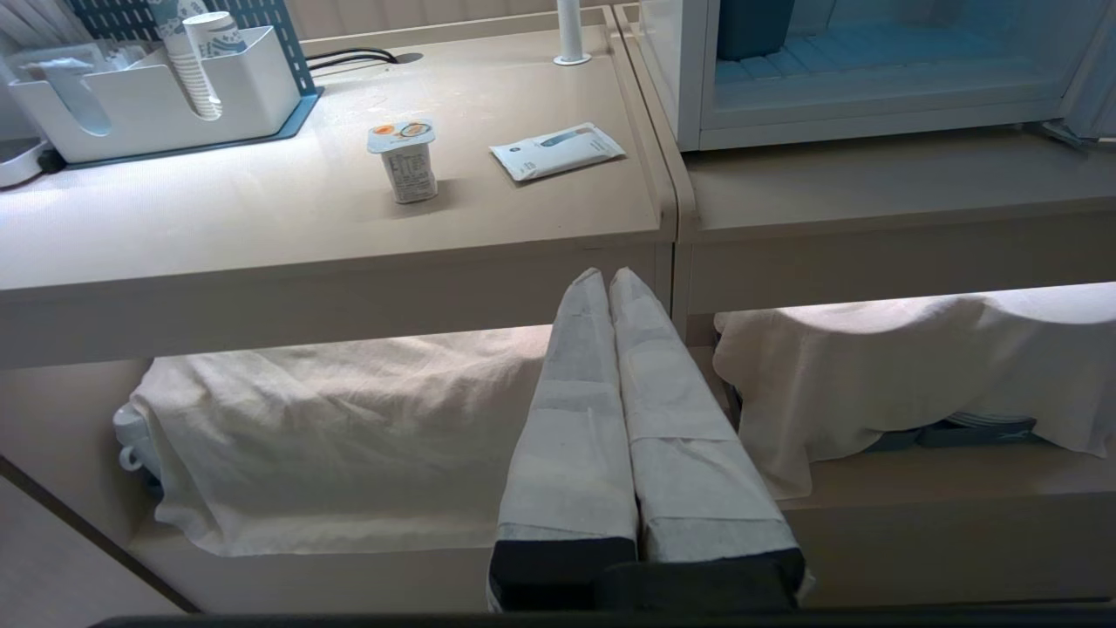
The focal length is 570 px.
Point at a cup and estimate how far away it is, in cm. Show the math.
Pixel: (211, 27)
Edges: (190, 40), (238, 29)
Size in pixels = sqrt((238 - 190)^2 + (40 - 29)^2) = 49 px
True size: about 5.5 cm
Depth = focal length * true size / size in pixels = 570 * 5.5 / 49 = 64.0 cm
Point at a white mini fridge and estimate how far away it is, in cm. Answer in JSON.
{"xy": [777, 71], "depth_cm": 59.1}
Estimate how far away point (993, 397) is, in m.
0.79
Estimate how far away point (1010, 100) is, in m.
0.53
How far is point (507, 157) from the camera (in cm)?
61.2
